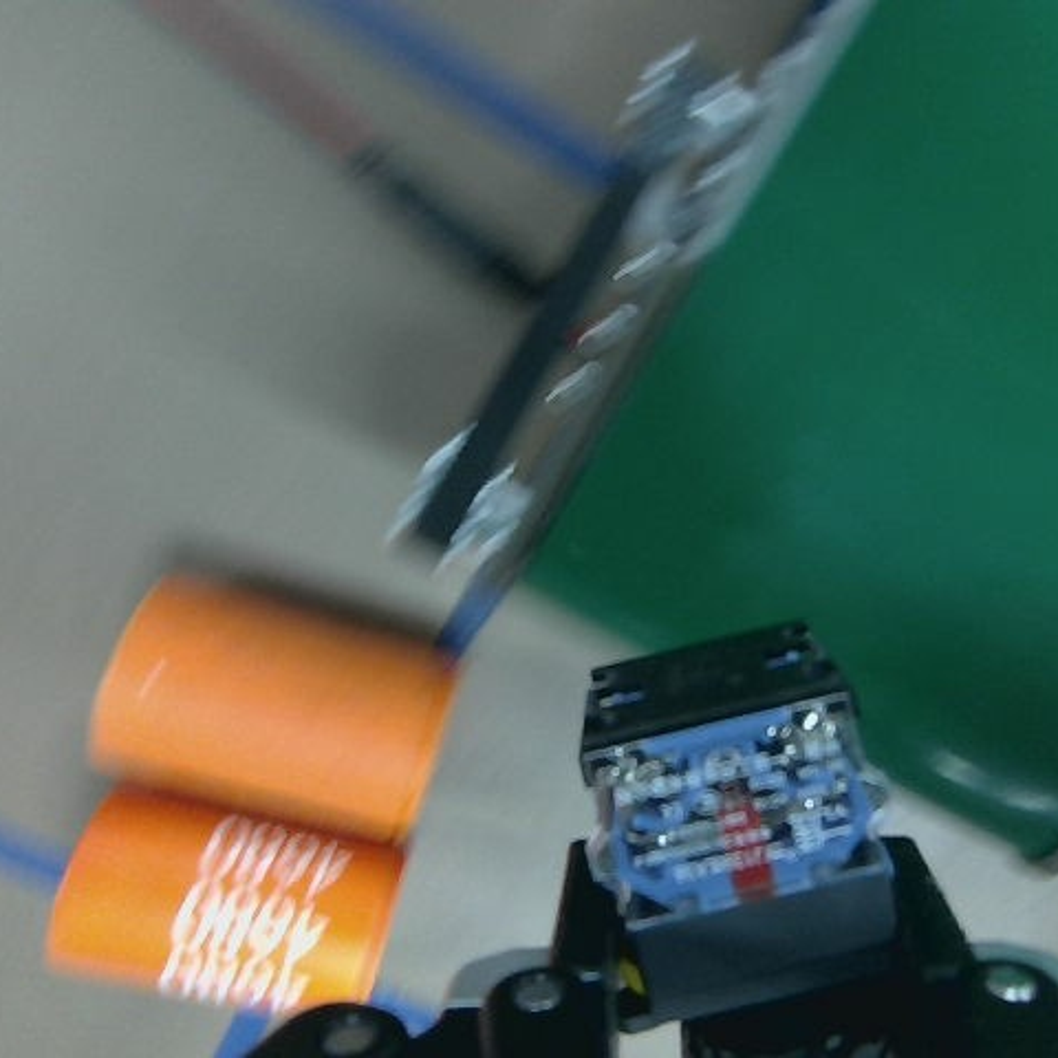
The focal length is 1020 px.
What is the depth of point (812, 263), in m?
0.21
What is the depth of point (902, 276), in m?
0.21
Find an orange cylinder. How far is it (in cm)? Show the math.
Position in the image: (250, 699)
Opposite edges: (109, 664), (439, 747)
Size in the image = √((439 − 109)² + (747 − 664)²) = 340 px
Physical size ≈ 8.6 cm
Distance from the camera = focal length × physical size ÷ size in the image = 1020 × 8.6 ÷ 340 = 25.8 cm
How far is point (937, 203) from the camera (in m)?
0.21
